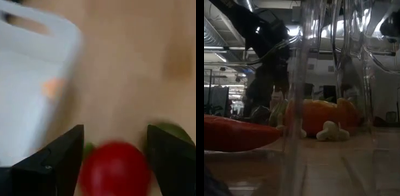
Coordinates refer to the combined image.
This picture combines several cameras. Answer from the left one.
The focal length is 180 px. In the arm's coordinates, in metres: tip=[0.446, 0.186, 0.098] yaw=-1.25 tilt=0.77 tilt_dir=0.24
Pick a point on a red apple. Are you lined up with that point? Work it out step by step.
Red apple: at (115, 170)
Going straight down, the gripper lands at: (107, 146)
Offset right in the image ≈ 0.006 m
Offset up in the image ≈ -0.021 m
Image right, in the arm's axes = (cos(yaw), sin(yaw)) = (cos(-1.25), sin(-1.25)) = (0.315, -0.949)
Image up, in the arm's axes = (-sin(yaw), cos(yaw)) = (0.949, 0.315)
Move = offset right × image right + offset up × image up = 0.006 × (0.315, -0.949) + (-0.021) × (0.949, 0.315) = (-0.018, -0.012) m
Goal = tip + move = (0.446, 0.186) + (-0.018, -0.012) = (0.428, 0.174) m
Length of the move = √((-0.018)² + (-0.012)²) = 0.022 m
Lined up (within 0.02 m)? 0.022 ≥ 0.02, so no
